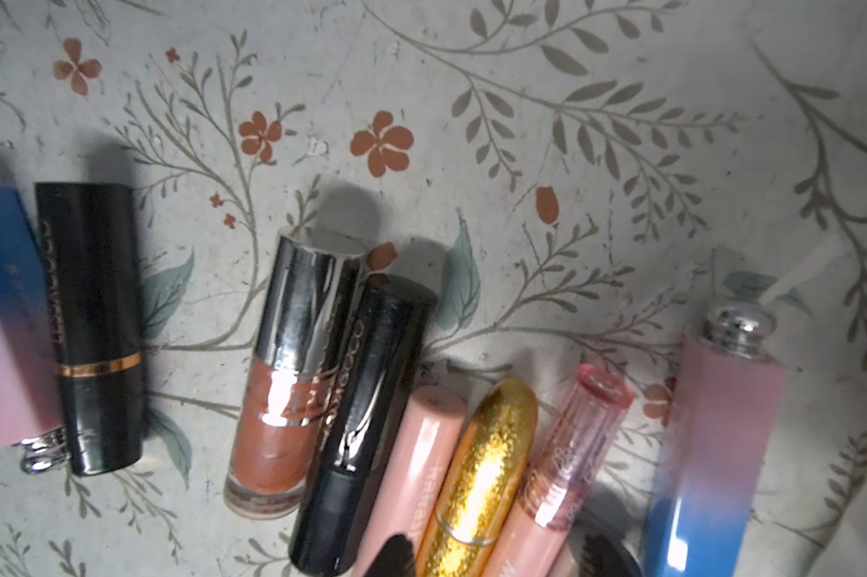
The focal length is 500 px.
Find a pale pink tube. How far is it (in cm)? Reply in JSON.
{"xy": [407, 464], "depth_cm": 13.9}
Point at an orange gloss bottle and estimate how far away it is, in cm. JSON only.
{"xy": [287, 386], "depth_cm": 13.4}
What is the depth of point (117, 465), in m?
0.146
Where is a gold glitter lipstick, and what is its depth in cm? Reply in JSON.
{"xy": [477, 500], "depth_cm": 13.8}
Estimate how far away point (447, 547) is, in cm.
14.2
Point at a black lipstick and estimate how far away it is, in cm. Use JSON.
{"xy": [92, 324], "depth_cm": 13.8}
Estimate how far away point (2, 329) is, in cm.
13.9
